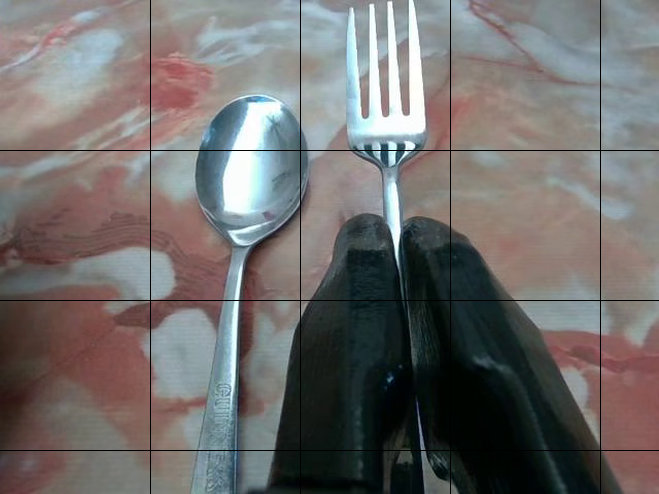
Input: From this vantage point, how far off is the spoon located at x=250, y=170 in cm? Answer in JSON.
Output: {"value_cm": 13.6}
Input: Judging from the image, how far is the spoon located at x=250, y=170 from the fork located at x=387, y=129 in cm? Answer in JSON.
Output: {"value_cm": 4.8}
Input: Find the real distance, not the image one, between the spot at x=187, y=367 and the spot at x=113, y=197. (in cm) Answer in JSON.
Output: {"value_cm": 7.6}
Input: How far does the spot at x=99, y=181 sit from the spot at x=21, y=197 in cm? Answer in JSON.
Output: {"value_cm": 3.0}
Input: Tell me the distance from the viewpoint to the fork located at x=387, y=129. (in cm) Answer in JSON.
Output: {"value_cm": 13.9}
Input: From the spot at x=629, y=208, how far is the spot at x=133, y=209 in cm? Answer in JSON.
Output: {"value_cm": 17.6}
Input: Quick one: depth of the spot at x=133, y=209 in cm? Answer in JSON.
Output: {"value_cm": 14.7}
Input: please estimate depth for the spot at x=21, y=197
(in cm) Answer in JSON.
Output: {"value_cm": 15.5}
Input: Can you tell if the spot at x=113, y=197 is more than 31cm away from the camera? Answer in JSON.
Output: {"value": false}
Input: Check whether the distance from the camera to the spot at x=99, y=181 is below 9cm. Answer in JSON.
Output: {"value": false}
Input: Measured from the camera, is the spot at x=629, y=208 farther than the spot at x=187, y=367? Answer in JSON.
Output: {"value": true}
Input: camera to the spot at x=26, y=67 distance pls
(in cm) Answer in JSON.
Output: {"value_cm": 20.6}
